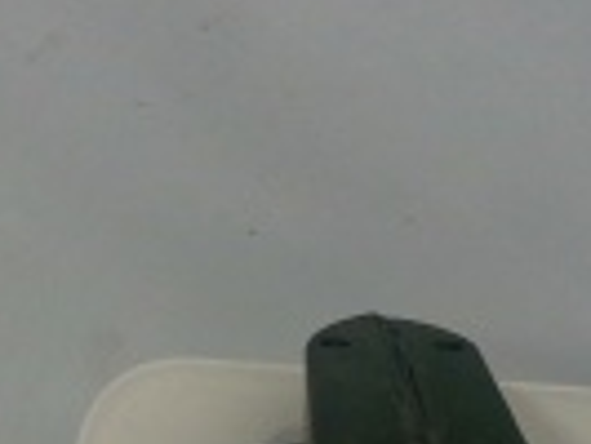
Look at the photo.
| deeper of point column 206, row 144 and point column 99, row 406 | point column 206, row 144 |
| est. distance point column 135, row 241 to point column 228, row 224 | 15mm |
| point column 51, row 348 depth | 142mm |
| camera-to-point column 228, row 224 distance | 153mm |
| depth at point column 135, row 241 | 151mm |
